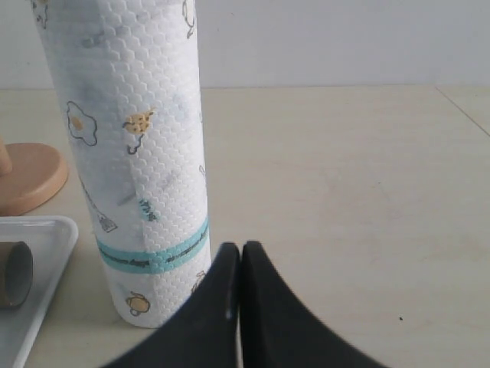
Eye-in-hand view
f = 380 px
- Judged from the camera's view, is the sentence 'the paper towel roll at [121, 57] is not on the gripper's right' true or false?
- true
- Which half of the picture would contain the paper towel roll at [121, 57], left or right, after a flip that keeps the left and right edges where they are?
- left
